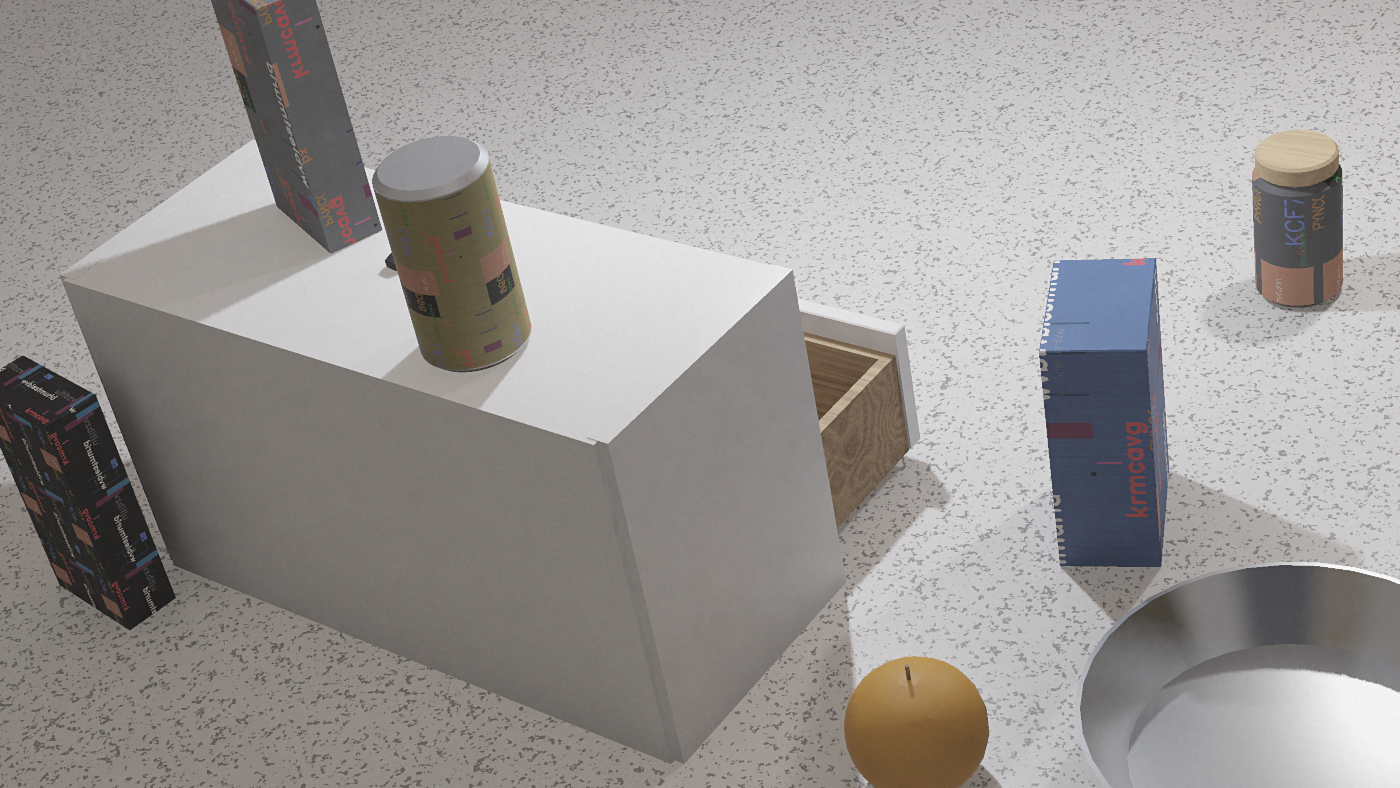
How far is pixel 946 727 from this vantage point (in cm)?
126.6

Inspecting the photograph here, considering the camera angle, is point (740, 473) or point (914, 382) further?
point (914, 382)

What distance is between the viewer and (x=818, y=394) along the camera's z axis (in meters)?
1.564

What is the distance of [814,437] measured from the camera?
140.2 centimetres

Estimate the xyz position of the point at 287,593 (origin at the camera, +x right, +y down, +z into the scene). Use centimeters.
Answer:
(-27.7, 13.4, 153.5)

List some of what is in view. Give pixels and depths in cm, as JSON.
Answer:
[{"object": "box", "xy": [1105, 411], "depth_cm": 137.3}, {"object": "jar", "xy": [1298, 218], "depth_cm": 158.6}]

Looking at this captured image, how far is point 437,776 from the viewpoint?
1.393m

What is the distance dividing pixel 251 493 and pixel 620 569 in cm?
32.1

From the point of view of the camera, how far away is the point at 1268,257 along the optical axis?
1619 millimetres

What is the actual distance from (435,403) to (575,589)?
0.443 ft

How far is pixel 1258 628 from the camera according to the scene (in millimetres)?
1359

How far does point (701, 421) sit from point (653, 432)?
0.045m

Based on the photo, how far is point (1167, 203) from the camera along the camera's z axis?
1.776 metres

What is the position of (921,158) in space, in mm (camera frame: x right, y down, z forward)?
(183, -195, 1894)

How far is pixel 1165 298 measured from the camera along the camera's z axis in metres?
1.673

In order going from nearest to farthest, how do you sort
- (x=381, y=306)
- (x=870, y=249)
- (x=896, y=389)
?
(x=381, y=306)
(x=896, y=389)
(x=870, y=249)

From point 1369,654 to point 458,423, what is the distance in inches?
21.55

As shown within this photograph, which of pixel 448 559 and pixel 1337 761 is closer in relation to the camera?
pixel 1337 761
